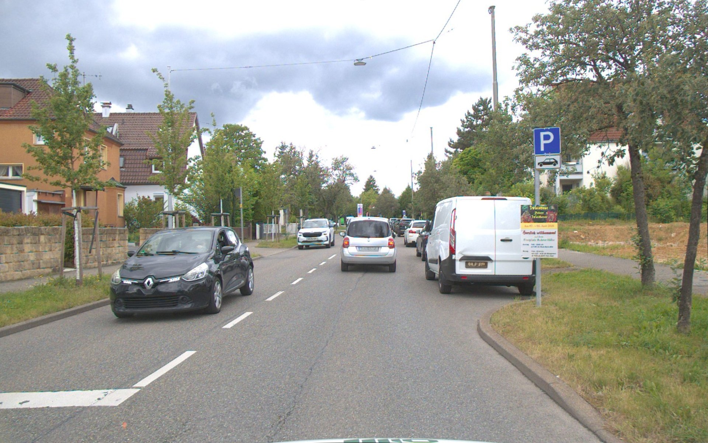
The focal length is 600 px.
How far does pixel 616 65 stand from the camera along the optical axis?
11.8 m

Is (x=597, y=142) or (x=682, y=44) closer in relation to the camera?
(x=682, y=44)

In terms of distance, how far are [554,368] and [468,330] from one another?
2547 mm

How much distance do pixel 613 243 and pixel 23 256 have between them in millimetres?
24169

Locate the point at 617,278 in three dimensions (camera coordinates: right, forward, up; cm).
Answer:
(551, 1276, -124)

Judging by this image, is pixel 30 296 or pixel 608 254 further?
pixel 608 254

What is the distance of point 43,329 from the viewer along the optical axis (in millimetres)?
9330

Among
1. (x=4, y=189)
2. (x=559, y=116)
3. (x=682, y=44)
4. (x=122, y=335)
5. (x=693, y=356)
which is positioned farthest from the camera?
(x=4, y=189)

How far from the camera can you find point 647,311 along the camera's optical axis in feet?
26.6

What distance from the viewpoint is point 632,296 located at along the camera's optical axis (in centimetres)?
1050

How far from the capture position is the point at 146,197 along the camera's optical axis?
151 feet

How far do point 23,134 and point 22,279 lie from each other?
66.4 ft

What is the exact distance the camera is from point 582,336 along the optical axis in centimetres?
717

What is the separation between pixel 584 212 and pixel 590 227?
580 centimetres

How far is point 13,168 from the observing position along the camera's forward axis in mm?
32957

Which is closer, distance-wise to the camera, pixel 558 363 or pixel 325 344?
pixel 558 363

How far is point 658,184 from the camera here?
4354 cm

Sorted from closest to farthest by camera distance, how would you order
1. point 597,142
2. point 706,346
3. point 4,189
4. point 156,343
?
1. point 706,346
2. point 156,343
3. point 597,142
4. point 4,189

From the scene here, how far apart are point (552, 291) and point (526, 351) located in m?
5.90

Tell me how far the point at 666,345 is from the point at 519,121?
44.3 feet

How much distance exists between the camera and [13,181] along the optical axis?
32985 mm

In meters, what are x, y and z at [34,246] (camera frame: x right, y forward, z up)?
(-9.12, 16.69, -0.77)

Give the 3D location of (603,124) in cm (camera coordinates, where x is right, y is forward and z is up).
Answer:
(389, 953, 142)
